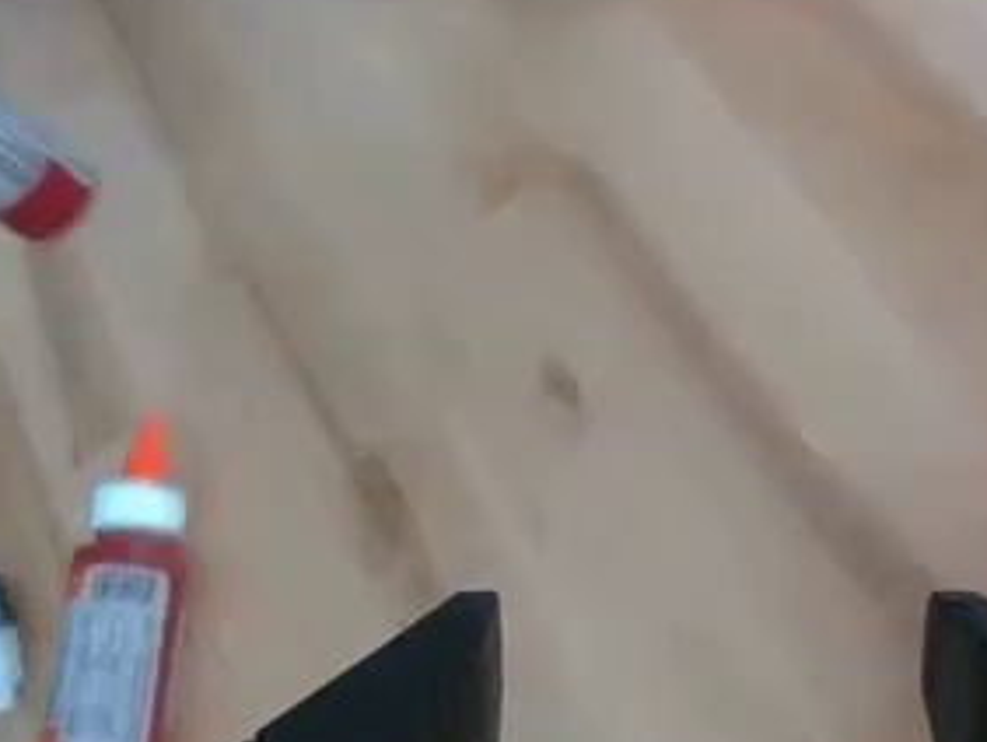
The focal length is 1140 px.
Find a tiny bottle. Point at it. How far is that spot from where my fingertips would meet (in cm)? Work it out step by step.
Where the fingertips would meet: at (738, 654), depth ≈ 10.9 cm
Tiny bottle: at (117, 628), depth ≈ 33.4 cm
Ahead = object depth - fingertip depth = 33.4 - 10.9 = 22.5 cm
Right of the fingertips ≈ -16.1 cm
Down from the fingertips ≈ 3.1 cm
Distance = √(ahead² + right² + down²) = √(22.5² + (-16.1)² + 3.1²) = 27.8 cm
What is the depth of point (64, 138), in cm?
44.8
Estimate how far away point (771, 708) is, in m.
0.301
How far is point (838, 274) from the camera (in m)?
0.333
